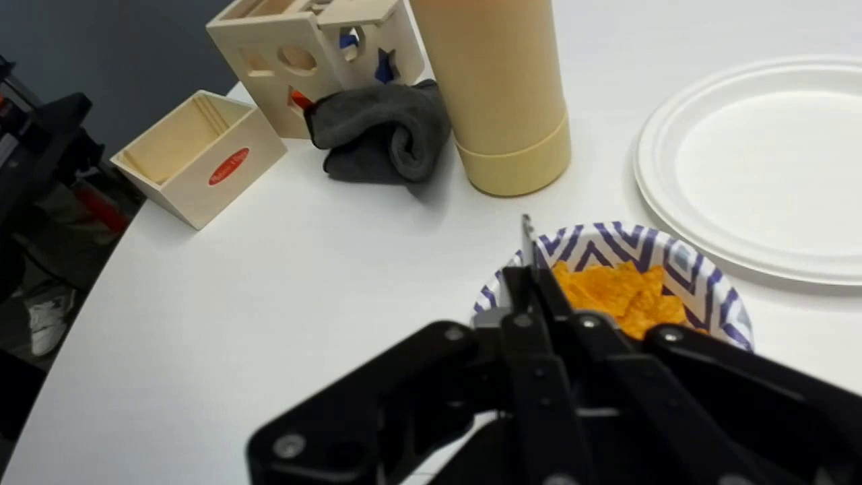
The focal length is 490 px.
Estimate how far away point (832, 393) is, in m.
0.10
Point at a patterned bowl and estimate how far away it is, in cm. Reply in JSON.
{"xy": [588, 244], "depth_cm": 32.4}
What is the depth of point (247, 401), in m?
0.37
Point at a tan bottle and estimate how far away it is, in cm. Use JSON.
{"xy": [489, 39], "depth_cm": 30.6}
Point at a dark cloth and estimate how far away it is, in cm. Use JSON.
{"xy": [381, 125], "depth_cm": 42.8}
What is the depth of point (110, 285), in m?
0.51
